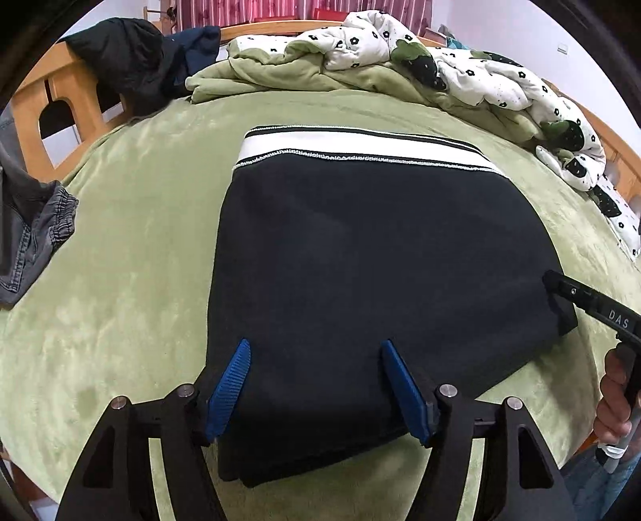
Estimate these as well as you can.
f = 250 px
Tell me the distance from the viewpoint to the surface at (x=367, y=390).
10.6cm
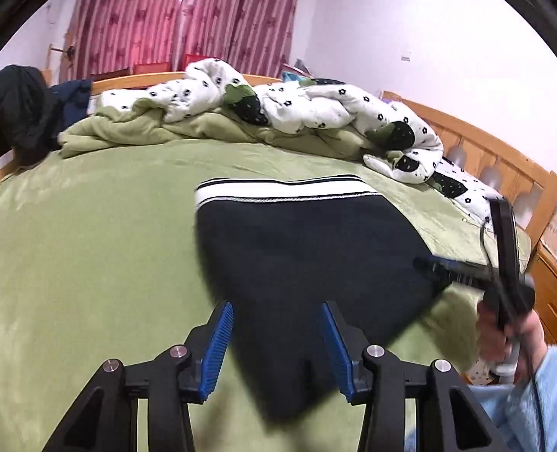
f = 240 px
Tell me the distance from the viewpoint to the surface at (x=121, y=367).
5.8cm
